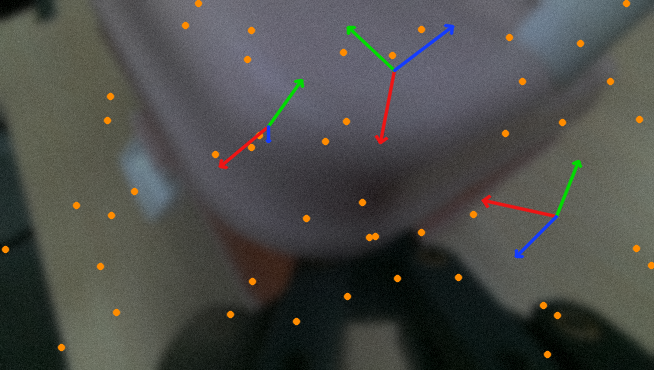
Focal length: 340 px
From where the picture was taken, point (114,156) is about 31 cm away.
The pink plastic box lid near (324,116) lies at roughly 7 cm from the camera.
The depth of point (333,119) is 7 cm.
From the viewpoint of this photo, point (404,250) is 8 cm away.
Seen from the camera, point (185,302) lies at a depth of 25 cm.
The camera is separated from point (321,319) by 6 cm.
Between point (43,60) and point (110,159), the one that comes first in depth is point (110,159).
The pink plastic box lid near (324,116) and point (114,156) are 30 cm apart.
